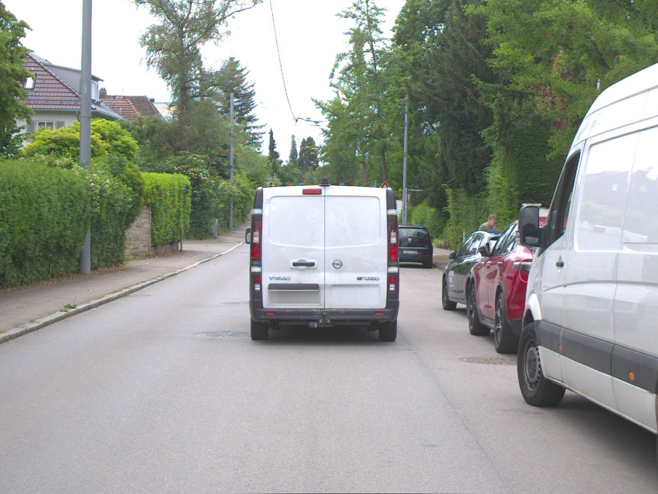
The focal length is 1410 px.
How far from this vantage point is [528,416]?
1120cm

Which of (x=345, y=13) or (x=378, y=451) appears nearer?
(x=378, y=451)

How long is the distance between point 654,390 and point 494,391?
479 cm

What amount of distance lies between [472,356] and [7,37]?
23678mm

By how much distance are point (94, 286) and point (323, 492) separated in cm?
2175

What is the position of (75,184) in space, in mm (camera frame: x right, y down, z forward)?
(-5478, -1337, 30572)

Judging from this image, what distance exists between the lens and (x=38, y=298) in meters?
24.7

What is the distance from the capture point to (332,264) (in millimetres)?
16546

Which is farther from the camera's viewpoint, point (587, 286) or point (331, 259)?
point (331, 259)

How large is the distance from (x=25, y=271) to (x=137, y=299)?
223 cm

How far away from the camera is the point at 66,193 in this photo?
29422 millimetres

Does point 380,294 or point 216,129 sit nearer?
point 380,294

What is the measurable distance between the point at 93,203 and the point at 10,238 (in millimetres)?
7522

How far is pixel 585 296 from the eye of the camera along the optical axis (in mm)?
10059

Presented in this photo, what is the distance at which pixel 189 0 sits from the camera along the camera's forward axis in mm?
77945

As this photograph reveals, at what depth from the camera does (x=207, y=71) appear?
251ft

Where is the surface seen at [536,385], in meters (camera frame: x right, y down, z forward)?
(1.75, 1.16, 11.84)

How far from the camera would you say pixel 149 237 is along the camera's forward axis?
50518 mm

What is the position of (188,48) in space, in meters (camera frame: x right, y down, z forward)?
(-7.58, -10.61, 76.15)

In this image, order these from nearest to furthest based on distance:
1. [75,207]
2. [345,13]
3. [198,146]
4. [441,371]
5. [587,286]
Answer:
1. [587,286]
2. [441,371]
3. [75,207]
4. [345,13]
5. [198,146]

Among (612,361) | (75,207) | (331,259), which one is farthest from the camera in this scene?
(75,207)

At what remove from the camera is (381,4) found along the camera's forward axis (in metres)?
56.9

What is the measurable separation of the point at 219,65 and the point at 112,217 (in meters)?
42.0
